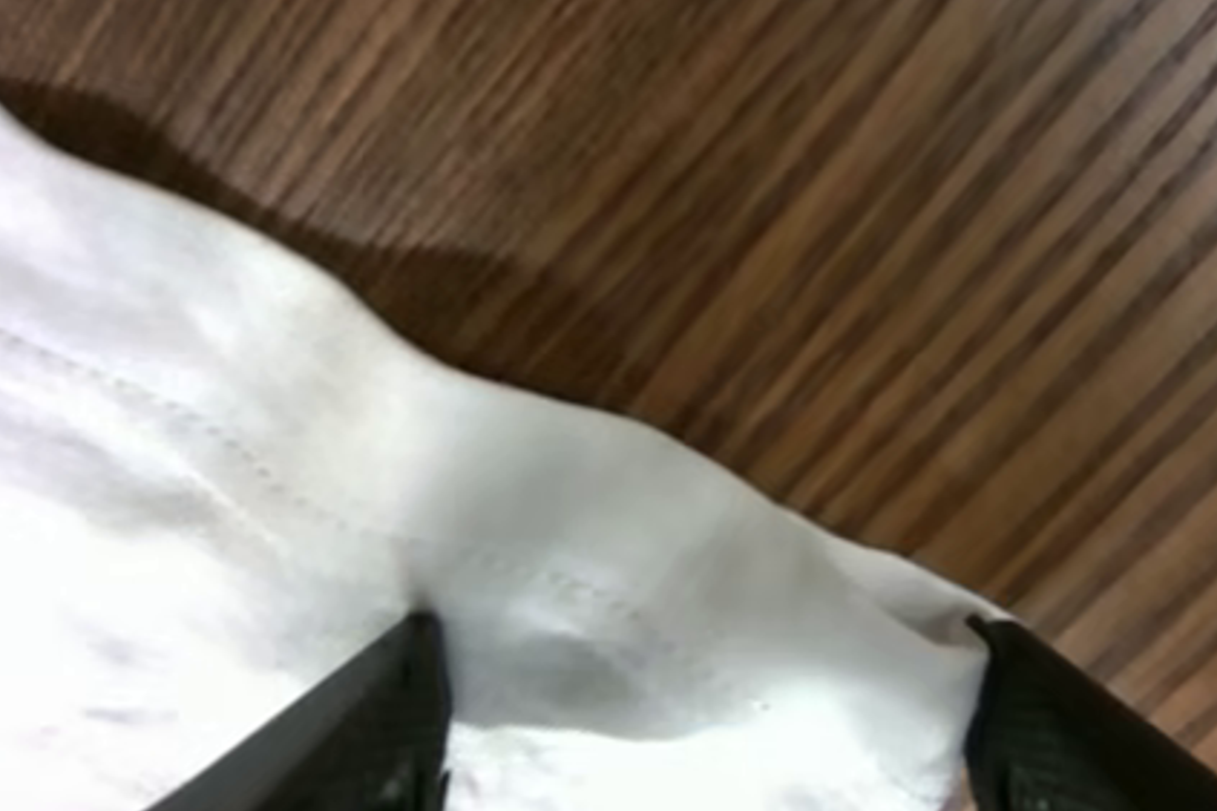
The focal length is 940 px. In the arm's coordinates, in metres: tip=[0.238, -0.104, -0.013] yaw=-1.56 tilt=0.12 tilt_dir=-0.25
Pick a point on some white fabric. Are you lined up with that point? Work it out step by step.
White fabric: pixel (159, 478)
Where the gripper would land: (720, 658)
Offset right in the image: about -0.054 m
Offset up in the image: about 0.020 m
Image right, in the arm's axes = (cos(yaw), sin(yaw)) = (cos(-1.56), sin(-1.56)) = (0.011, -1.000)
Image up, in the arm's axes = (-sin(yaw), cos(yaw)) = (1.000, 0.011)
Move = offset right * image right + offset up * image up = -0.054 * (0.011, -1.000) + 0.020 * (1.000, 0.011) = (0.019, 0.054) m
Goal = tip + move = (0.238, -0.104) + (0.019, 0.054) = (0.257, -0.050) m
Length of the move = sqrt(0.019^2 + 0.054^2) = 0.057 m
Lined up (within 0.02 m)? 0.057 >= 0.02, so no
